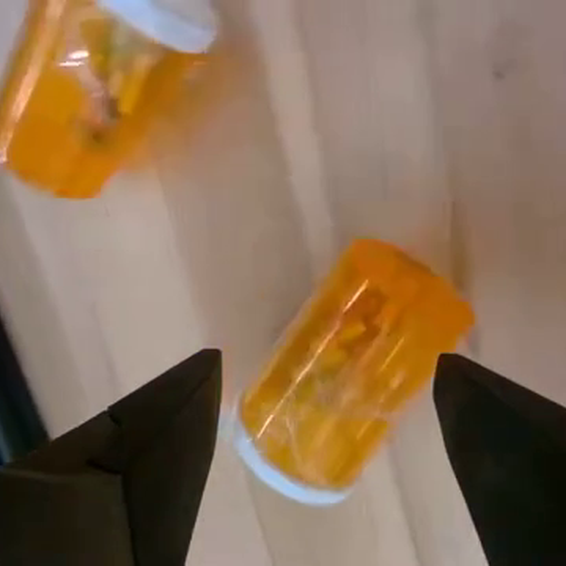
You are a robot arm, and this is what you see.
Q1. After a pan to centre the white cap at (x=176, y=22) that goes twice as far as needed, on which side of centre does the white cap at (x=176, y=22) end up, right or left?
A: left
B: right
A1. B

Q2. Panning which way, left or right, would be sensible if you want the translucent orange medicine bottle at (x=107, y=57) centred in the shot?
A: right
B: left
A2. B

